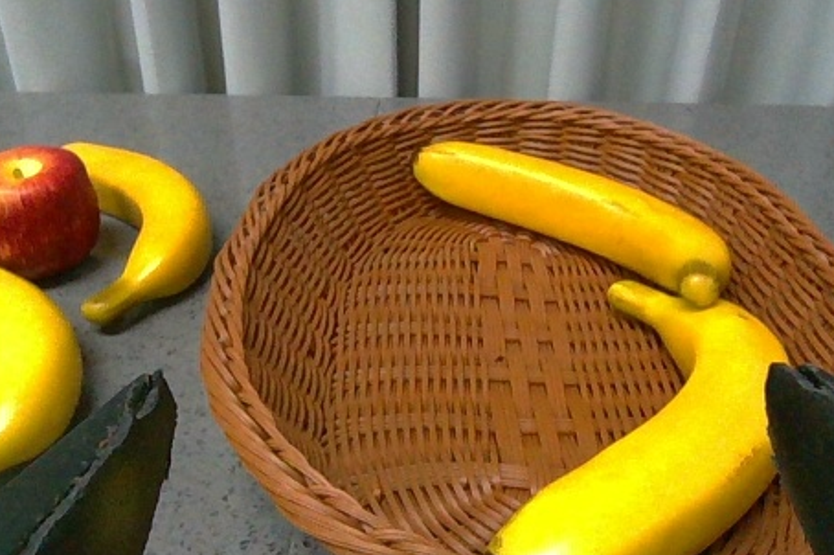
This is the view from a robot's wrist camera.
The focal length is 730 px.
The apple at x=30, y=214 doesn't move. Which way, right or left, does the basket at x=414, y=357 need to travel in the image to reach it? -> left
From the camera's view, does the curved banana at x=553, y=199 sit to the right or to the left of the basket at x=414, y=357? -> right
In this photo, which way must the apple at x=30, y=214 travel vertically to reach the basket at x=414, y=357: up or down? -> down
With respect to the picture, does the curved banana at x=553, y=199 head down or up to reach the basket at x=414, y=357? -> down
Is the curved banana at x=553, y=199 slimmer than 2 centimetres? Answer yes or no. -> no
